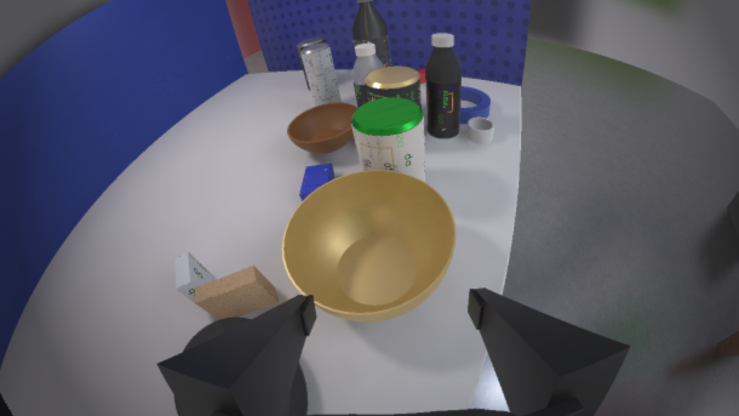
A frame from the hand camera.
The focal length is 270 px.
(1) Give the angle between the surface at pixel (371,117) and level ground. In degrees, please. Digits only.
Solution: 0
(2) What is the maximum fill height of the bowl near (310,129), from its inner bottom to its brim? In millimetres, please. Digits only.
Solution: 37
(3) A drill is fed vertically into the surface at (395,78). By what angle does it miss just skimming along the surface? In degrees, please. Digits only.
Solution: 89
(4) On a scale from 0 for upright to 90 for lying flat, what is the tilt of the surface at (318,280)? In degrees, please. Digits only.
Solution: 35
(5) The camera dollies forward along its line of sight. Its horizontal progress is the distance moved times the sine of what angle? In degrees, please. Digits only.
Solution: 42
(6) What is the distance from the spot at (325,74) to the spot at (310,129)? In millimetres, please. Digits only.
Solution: 104
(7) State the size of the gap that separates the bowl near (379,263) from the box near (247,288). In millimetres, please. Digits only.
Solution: 37
